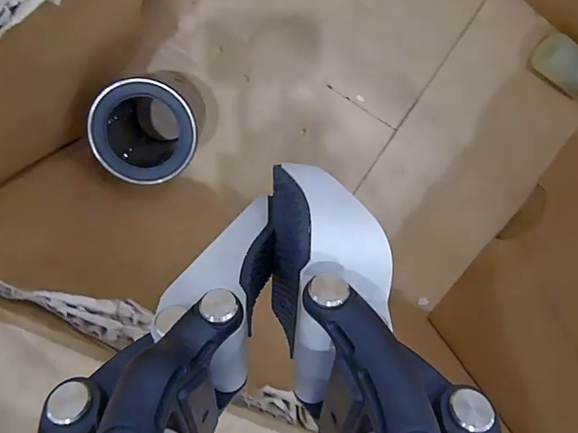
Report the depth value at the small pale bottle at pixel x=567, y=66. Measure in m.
~0.253 meters.

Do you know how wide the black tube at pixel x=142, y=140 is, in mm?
~52 millimeters.

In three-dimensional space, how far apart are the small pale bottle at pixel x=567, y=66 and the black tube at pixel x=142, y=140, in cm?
~26.5 centimeters.

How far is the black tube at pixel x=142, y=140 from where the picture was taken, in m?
~0.226 meters.

